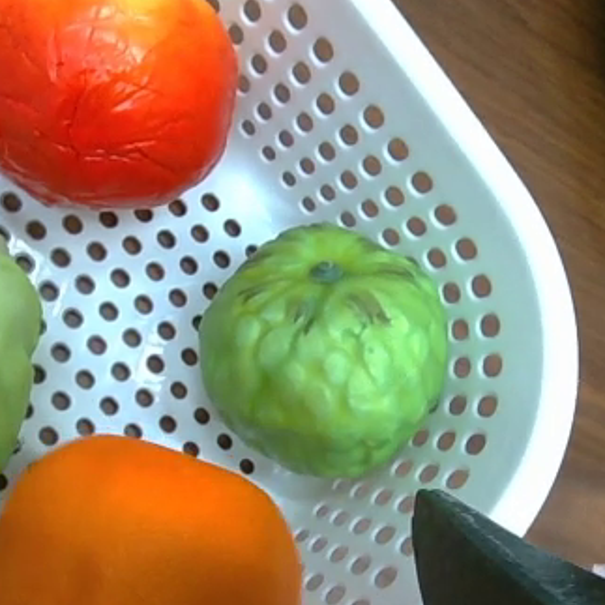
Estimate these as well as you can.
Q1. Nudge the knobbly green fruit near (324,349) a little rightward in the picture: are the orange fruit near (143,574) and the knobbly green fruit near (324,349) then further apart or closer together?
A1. further apart

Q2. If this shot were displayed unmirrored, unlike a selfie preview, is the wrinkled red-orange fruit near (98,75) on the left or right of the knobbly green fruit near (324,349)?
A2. left

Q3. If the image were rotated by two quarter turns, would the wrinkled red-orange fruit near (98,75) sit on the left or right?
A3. right

